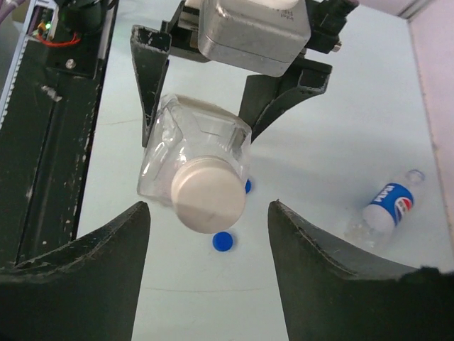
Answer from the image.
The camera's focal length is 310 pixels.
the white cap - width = 38 mm
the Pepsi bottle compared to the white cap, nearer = The white cap
